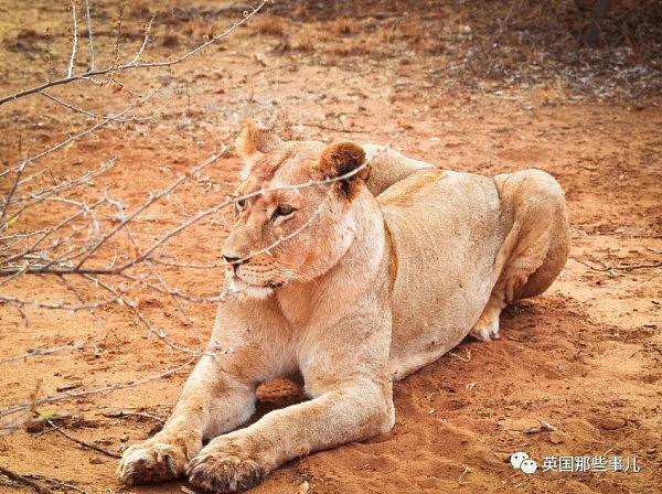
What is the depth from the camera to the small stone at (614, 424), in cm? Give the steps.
Edges: (599, 423), (626, 423)
True span across the line of sight ~ 11.9 cm
Span in the image = 626 - 599 = 27 px
Focal length ~ 960 px
Distance from the camera = focal length * true span / span in the image = 960 * 11.9 / 27 = 423.1 cm
